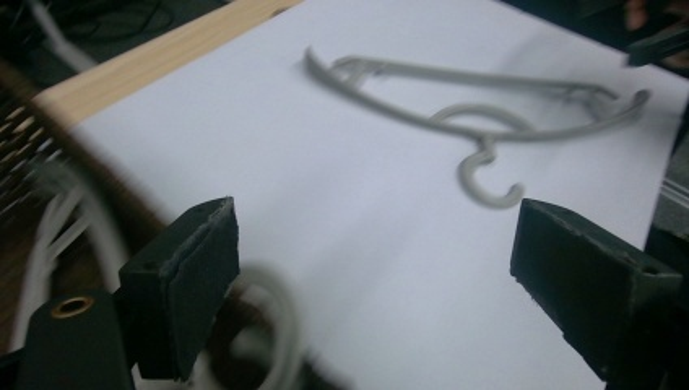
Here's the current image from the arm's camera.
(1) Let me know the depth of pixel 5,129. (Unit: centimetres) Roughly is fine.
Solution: Looks like 25 cm.
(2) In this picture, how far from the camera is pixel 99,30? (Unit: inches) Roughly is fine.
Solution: Approximately 60 in.
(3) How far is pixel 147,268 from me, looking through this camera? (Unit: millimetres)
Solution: Approximately 63 mm.
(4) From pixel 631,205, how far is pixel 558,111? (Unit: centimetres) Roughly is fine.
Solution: 14 cm or so.
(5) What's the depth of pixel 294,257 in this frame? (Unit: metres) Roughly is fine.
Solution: Roughly 0.30 m.
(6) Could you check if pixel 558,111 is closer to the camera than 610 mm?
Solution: yep
